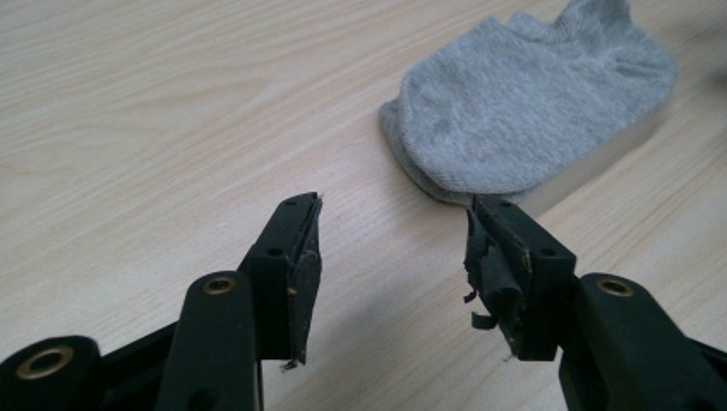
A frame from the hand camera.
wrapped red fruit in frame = N
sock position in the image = <535, 103>
